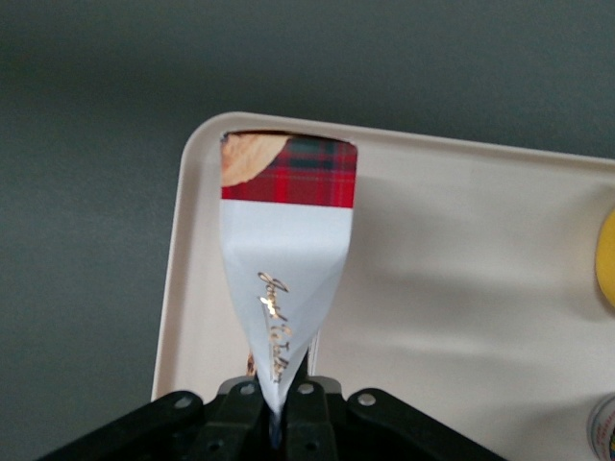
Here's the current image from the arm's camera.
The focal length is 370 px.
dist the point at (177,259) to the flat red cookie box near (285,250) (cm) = 14.3
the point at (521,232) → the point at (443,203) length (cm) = 5.4
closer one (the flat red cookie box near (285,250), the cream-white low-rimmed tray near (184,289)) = flat red cookie box
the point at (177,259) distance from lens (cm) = 23.6
